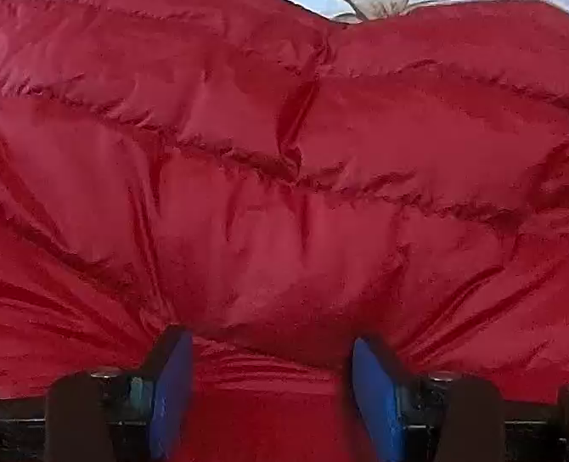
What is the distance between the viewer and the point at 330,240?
0.461 ft

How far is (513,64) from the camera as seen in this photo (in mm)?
196

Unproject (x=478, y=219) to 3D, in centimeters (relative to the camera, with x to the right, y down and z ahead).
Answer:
(4.7, -0.2, 14.9)

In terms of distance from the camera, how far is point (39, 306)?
5.23 inches

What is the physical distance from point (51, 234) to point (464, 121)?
4.16 inches

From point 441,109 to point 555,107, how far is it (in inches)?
2.34

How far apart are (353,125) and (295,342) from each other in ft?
0.185

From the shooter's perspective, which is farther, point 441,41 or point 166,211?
point 441,41

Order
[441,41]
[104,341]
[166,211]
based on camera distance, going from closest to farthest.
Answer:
[104,341] < [166,211] < [441,41]

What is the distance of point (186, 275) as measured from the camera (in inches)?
5.57

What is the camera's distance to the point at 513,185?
0.151 m

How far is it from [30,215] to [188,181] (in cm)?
3.9

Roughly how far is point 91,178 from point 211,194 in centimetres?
3.1

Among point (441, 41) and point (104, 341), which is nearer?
point (104, 341)

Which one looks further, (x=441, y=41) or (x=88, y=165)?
(x=441, y=41)

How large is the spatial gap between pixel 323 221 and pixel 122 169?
0.168 ft

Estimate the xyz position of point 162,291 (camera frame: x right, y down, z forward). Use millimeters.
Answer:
(-28, 14, 143)

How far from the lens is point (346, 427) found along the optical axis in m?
0.120

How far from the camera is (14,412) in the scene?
8.6 centimetres

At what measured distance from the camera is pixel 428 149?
0.151 m

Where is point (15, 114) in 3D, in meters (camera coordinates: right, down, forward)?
(-0.074, -0.031, 0.161)

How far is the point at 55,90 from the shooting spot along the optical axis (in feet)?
0.596

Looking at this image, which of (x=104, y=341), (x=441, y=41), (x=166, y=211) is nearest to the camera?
(x=104, y=341)
